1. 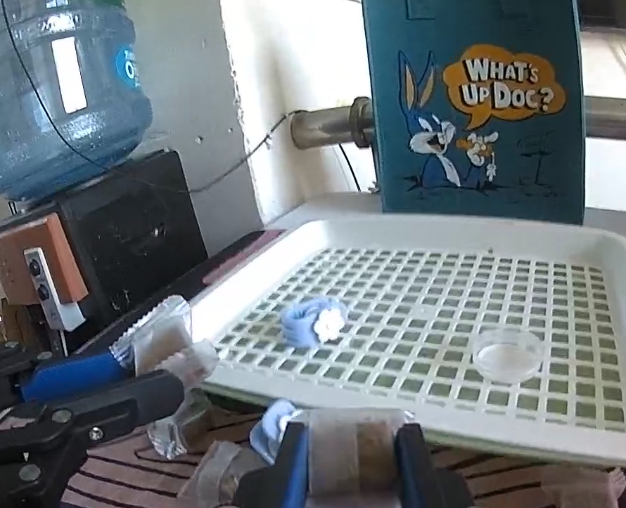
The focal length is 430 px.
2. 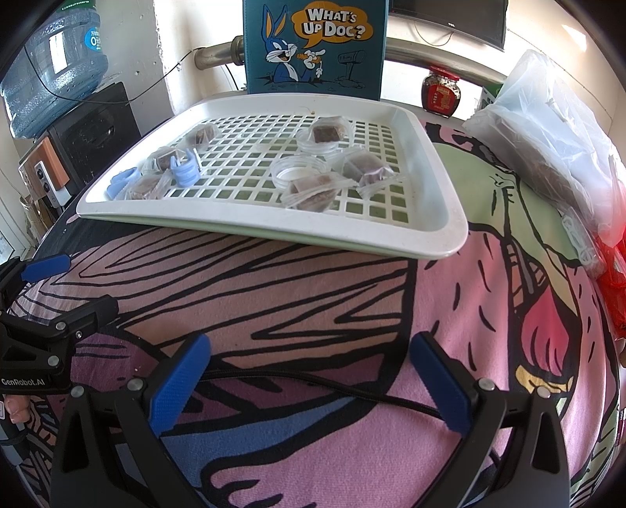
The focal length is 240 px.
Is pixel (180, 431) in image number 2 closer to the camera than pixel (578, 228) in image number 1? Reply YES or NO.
YES
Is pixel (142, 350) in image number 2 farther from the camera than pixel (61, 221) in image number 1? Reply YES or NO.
NO
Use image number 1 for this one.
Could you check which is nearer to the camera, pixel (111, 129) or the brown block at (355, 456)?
The brown block at (355, 456)
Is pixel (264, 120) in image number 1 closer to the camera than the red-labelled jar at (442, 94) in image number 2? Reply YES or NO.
NO
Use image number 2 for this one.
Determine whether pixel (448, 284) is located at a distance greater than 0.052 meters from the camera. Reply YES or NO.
YES
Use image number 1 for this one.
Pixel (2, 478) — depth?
0.084 meters
